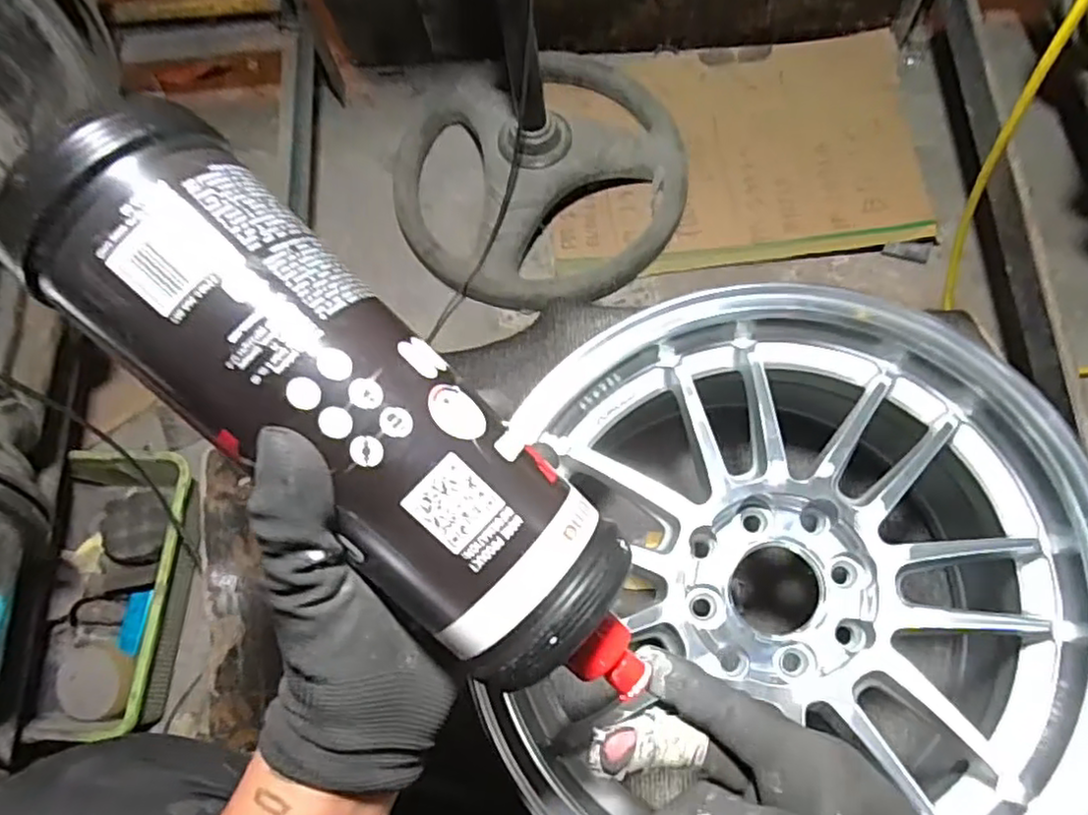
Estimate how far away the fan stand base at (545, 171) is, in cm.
92.4
